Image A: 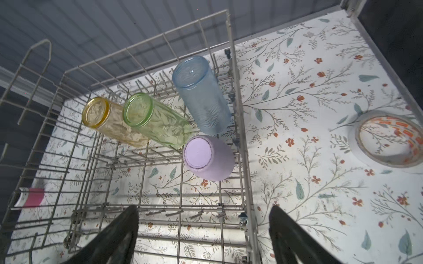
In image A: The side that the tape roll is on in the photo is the right.
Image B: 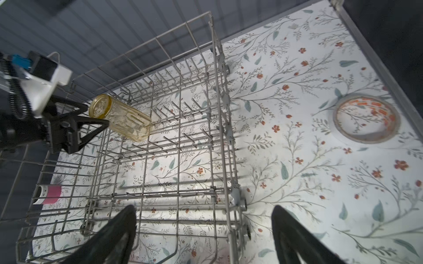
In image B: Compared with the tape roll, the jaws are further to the left in the image.
